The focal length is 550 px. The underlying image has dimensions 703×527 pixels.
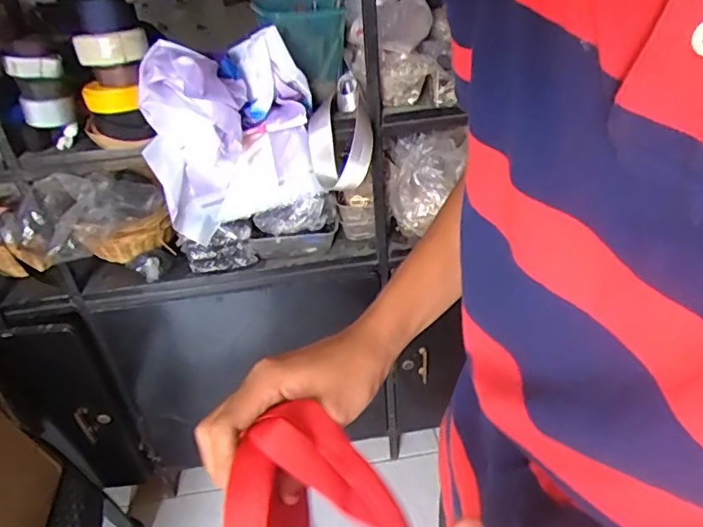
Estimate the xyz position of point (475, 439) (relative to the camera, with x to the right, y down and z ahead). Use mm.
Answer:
(91, 130, 408)

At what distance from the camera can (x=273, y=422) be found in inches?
12.52

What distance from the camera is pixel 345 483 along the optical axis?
1.033 feet

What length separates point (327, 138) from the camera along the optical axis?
873 mm

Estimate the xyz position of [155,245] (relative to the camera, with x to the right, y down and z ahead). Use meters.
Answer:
(-0.360, -0.033, 1.013)

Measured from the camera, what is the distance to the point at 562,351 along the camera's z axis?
275mm

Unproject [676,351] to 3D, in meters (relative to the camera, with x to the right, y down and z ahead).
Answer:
(0.127, 0.035, 0.216)

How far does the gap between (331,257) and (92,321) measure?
1.495 feet

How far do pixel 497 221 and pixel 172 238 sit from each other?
0.86 meters

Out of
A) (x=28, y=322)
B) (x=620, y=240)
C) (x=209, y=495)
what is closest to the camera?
(x=620, y=240)

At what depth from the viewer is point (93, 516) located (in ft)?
3.38

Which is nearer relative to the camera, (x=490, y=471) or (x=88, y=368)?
(x=490, y=471)

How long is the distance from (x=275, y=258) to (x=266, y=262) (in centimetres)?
2.2

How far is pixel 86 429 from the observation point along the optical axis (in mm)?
1095

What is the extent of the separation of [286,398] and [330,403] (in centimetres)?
2.7

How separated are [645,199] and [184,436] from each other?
51.82 inches

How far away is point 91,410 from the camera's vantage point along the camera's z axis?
1094 mm

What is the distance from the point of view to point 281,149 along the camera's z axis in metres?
0.87

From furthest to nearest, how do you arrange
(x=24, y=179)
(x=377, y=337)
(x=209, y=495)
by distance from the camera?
(x=209, y=495)
(x=24, y=179)
(x=377, y=337)

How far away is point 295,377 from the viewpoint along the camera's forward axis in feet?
1.10

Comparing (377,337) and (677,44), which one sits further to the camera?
(377,337)

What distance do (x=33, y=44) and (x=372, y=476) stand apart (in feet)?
2.61
